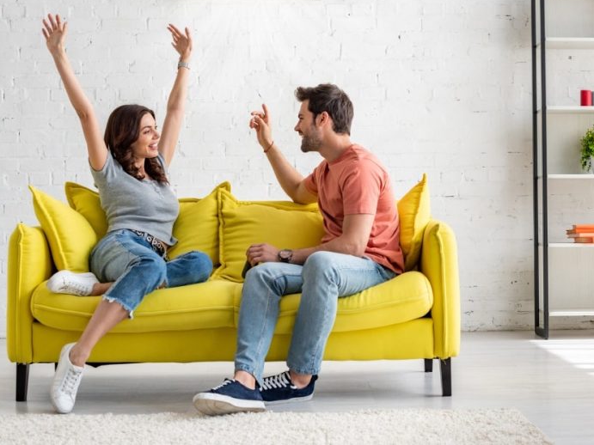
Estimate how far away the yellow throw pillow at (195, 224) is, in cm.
327.9
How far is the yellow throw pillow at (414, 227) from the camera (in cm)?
309.0
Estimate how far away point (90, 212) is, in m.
3.178
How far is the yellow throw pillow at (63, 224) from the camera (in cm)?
291.4
